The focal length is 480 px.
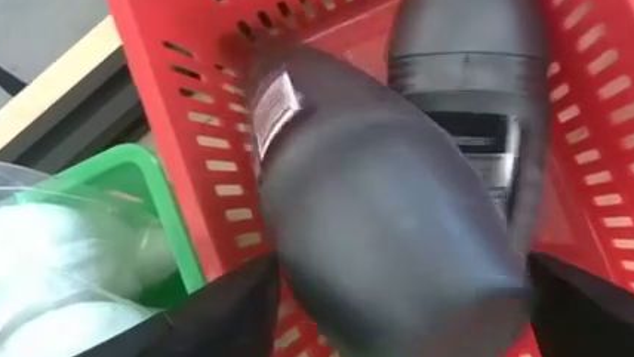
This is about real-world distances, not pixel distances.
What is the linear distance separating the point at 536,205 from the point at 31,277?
0.387 ft

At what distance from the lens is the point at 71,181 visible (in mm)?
124

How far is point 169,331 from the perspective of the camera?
0.228 ft

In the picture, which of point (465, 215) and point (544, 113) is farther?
point (544, 113)

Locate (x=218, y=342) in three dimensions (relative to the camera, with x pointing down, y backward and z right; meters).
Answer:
(0.024, -0.071, -0.014)

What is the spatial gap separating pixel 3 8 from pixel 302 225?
1.36m

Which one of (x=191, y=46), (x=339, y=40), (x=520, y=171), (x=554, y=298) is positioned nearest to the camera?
(x=554, y=298)

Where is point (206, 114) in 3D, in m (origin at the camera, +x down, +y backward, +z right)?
(-0.017, -0.135, -0.029)

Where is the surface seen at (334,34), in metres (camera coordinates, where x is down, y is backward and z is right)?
(-0.050, -0.169, 0.006)

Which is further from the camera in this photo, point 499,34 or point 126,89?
point 126,89

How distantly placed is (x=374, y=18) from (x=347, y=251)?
105 mm

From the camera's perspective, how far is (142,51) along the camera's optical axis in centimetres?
12.2

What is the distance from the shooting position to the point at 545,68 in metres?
0.12

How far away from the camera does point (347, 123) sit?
9.9cm

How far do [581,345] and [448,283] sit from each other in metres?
0.03

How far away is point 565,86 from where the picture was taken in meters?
0.14

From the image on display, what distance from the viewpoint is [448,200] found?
0.288 feet

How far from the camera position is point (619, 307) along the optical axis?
72mm

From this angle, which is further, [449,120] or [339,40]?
[339,40]

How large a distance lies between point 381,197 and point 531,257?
0.04m

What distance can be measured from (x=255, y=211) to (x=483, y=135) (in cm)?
6.4

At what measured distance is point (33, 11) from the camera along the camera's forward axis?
1.17m

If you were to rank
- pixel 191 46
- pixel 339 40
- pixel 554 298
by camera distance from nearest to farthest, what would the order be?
1. pixel 554 298
2. pixel 191 46
3. pixel 339 40
